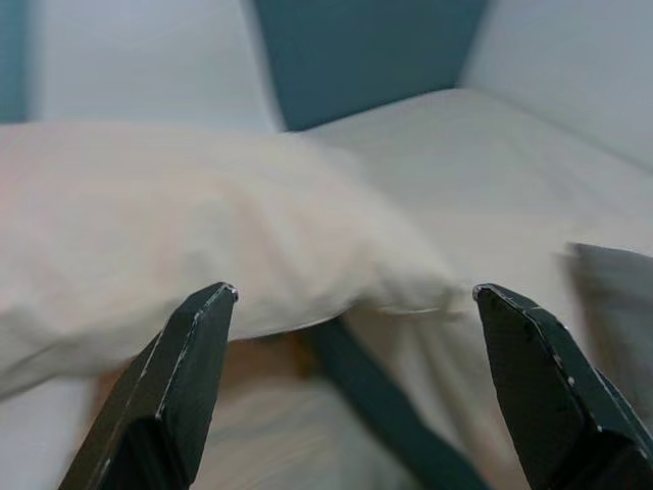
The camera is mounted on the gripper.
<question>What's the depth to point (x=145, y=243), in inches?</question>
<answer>Approximately 16.7 inches.</answer>
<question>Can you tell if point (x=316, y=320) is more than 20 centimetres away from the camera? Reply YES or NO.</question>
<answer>YES</answer>
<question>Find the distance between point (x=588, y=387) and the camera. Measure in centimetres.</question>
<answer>That's 7.1 centimetres.</answer>
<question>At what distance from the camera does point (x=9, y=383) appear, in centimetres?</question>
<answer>Looks like 39.1 centimetres.</answer>
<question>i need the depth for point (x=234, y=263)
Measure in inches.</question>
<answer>17.8 inches.</answer>
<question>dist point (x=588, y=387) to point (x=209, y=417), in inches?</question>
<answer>They're about 2.9 inches apart.</answer>
